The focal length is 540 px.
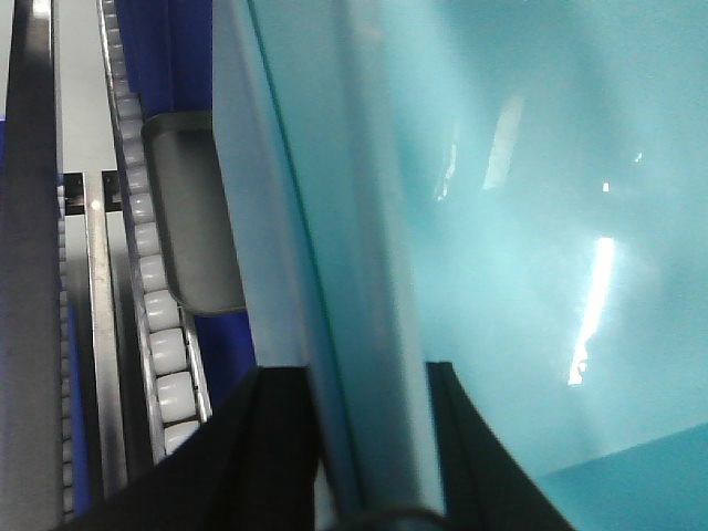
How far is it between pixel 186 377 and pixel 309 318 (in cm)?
35.1

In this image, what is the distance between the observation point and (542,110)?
0.222 m

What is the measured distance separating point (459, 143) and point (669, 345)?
12.2cm

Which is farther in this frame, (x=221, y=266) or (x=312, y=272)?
(x=221, y=266)

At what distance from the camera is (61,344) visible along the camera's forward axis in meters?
0.361

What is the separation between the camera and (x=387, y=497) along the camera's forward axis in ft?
0.267

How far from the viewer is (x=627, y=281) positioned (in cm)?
22.5

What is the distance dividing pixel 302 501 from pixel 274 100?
0.219 ft

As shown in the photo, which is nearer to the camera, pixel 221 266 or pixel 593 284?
pixel 593 284

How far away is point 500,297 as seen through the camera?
0.737ft

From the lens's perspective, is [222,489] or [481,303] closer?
[222,489]

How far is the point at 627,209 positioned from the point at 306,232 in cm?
18.1

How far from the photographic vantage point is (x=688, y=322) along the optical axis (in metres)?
0.229

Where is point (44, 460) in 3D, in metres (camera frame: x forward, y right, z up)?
(0.310, -0.167, -0.124)

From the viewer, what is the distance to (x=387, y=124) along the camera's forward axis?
0.246 feet

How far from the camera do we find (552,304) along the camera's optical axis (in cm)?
22.3

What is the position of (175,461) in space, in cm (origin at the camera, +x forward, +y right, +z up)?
(7.6, -2.3, -3.1)

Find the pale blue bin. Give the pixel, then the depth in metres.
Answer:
(498, 221), 0.226 metres
